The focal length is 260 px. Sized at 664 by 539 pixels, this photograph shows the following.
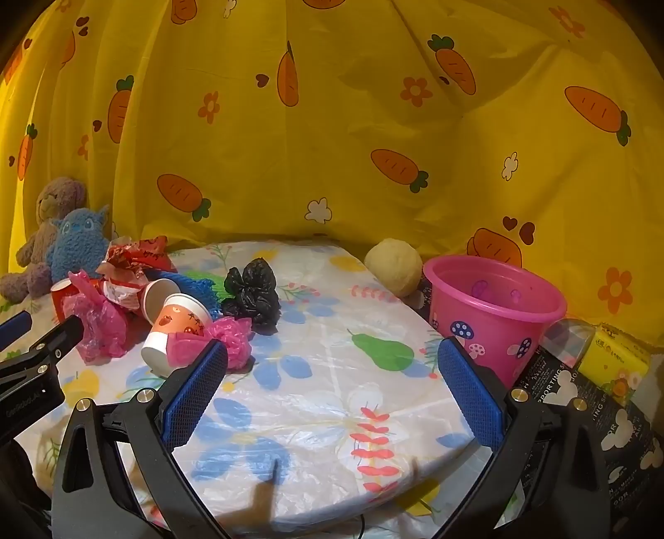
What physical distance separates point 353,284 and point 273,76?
450mm

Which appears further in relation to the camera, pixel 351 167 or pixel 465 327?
pixel 351 167

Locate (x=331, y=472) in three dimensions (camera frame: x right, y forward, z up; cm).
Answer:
(0.1, 15.5, -15.6)

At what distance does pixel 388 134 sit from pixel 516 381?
62.5cm

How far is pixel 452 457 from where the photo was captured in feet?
0.547

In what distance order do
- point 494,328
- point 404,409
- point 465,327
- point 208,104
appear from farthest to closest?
point 208,104 > point 465,327 > point 494,328 > point 404,409

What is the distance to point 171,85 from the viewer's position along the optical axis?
0.409m

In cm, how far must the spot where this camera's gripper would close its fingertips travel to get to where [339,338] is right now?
20.2

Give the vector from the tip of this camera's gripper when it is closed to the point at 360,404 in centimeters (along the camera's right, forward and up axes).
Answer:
(2.8, 9.4, -9.3)

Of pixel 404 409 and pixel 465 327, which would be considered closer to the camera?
pixel 404 409

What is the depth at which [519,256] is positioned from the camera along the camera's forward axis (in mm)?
475

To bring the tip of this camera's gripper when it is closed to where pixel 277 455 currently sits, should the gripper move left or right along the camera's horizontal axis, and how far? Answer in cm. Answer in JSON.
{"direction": "left", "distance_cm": 4.4}

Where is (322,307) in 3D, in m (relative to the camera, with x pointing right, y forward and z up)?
(-0.012, 0.394, -0.055)

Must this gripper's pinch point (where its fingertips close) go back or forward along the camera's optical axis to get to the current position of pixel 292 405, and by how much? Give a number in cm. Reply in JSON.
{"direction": "forward", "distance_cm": 9.0}

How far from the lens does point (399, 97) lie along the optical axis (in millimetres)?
520

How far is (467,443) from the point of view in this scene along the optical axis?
0.173m

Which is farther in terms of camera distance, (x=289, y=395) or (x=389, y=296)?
(x=389, y=296)

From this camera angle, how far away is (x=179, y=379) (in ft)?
0.233

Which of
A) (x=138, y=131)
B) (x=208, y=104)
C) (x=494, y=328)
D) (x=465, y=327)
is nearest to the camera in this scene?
(x=494, y=328)

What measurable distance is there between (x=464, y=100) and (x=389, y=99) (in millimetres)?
203

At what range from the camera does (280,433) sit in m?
0.188

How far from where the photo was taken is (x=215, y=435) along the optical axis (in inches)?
6.89

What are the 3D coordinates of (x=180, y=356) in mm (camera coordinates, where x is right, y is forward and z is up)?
(-143, 206, -81)

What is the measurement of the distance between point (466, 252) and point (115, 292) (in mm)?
715

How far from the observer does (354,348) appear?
0.306m

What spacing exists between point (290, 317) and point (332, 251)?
0.255 m

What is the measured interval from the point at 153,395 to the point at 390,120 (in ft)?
2.279
